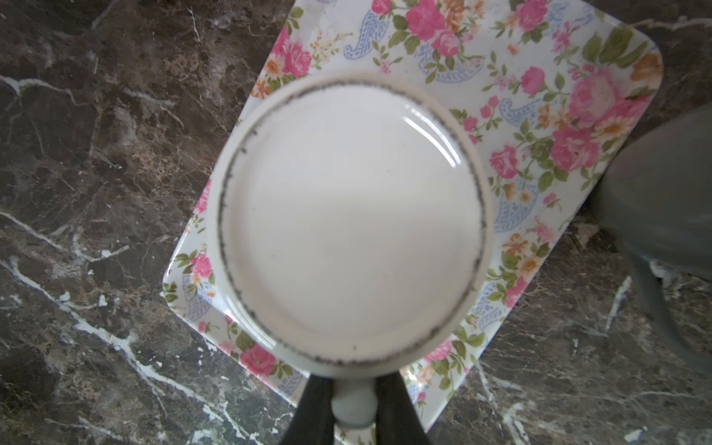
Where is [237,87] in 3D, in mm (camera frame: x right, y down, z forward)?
(-90, -95, 189)

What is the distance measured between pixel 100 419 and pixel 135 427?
0.04 m

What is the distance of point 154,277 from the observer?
0.21m

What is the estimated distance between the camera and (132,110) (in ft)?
0.66

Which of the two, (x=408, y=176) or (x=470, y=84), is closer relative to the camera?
(x=408, y=176)

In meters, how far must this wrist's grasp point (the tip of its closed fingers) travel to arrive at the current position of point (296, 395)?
0.12

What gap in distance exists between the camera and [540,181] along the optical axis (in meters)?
0.16

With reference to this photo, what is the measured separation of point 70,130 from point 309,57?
215mm

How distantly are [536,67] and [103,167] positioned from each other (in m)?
0.33

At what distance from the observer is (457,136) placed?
0.07 m

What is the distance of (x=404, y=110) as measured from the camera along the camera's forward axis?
0.07m

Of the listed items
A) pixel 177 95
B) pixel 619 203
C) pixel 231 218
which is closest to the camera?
pixel 231 218

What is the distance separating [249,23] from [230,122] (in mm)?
70

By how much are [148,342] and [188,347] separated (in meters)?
0.04

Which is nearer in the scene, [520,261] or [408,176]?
[408,176]

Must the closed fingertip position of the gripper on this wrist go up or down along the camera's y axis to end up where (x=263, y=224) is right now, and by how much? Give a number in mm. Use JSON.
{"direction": "up", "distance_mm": 50}

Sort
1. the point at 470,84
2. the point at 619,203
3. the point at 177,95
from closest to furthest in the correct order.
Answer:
the point at 619,203 < the point at 470,84 < the point at 177,95

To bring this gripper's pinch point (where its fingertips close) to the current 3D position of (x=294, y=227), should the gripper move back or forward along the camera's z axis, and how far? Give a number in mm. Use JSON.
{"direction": "back", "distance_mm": 29}

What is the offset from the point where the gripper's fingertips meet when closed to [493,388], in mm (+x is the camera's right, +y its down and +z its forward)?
(97, 60, 80)

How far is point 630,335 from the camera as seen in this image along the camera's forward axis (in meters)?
0.16

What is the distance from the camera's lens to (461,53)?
0.535 ft

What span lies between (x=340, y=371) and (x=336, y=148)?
5.4 centimetres

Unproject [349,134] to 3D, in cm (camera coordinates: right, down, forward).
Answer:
(-0.2, -2.1, 6.6)

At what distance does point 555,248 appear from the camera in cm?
16.4

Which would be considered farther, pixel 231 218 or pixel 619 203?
pixel 619 203

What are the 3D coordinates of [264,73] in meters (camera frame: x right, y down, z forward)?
(-0.062, -0.093, 0.168)

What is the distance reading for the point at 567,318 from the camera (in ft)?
0.54
